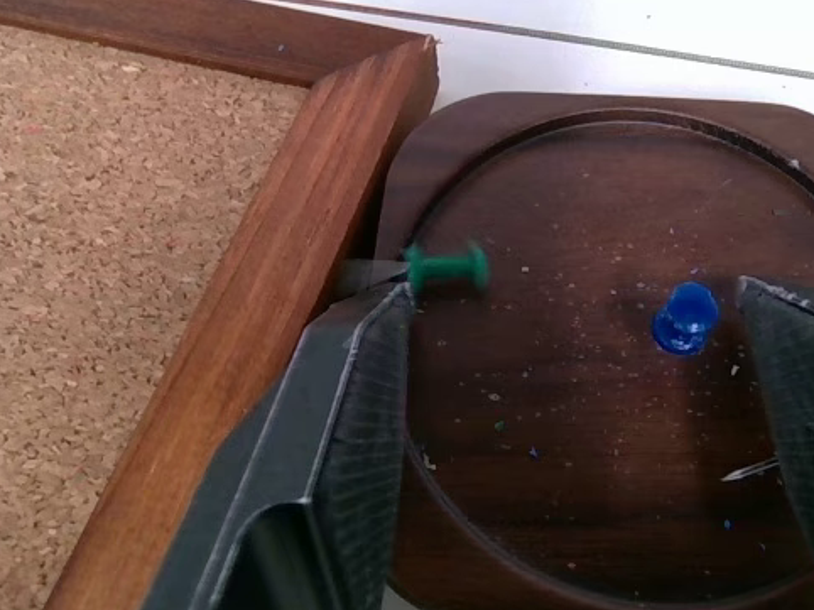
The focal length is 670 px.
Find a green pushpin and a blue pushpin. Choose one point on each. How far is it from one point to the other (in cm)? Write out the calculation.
Green pushpin: at (448, 267), depth ≈ 11.3 cm
Blue pushpin: at (686, 318), depth ≈ 10.4 cm
Gap across the image ≈ 3.9 cm
Depth gap = 11.3 − 10.4 = 0.9 cm
Total distance = √(gap across the image² + depth gap²) = √(3.9² + 0.9²) = 4.0 cm
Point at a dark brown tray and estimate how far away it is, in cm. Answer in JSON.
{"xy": [595, 441], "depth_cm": 10.2}
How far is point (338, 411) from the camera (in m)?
0.068
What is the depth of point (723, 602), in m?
0.089
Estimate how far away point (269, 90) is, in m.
0.132
